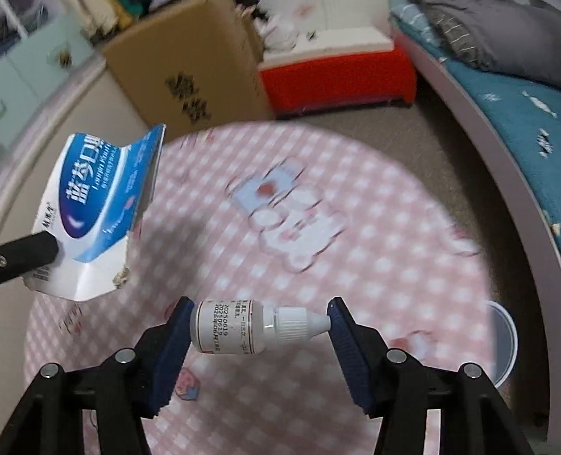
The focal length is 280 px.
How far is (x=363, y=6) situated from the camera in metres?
1.103

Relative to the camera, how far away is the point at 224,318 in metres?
0.106

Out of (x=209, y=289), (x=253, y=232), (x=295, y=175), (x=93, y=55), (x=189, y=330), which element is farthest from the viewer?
(x=93, y=55)

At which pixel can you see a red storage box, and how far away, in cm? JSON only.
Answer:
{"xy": [340, 79], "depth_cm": 118.6}

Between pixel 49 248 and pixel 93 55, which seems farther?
pixel 93 55

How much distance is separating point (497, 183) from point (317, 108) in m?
0.964

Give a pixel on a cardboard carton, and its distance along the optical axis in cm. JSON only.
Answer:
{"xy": [193, 74], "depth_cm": 80.6}

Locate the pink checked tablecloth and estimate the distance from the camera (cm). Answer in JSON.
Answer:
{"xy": [372, 271], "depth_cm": 21.4}

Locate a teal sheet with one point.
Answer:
(550, 137)

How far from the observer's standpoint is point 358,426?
0.504 ft

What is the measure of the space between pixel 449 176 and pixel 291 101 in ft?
2.752

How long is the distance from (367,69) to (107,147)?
131.2cm

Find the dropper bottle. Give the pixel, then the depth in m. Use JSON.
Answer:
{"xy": [255, 326], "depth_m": 0.105}

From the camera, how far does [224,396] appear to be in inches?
7.33

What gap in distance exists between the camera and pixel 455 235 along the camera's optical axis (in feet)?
0.684

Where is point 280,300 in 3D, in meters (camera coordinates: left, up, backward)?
(0.000, -0.060, -0.220)

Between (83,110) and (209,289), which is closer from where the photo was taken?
(209,289)

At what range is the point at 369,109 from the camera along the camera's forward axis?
53.81 inches

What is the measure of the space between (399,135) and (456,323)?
1.262 metres

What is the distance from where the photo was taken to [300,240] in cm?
24.5

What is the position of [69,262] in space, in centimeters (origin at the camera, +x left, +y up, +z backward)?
(12.1, -2.0, -12.4)

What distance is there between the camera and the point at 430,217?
0.223 metres
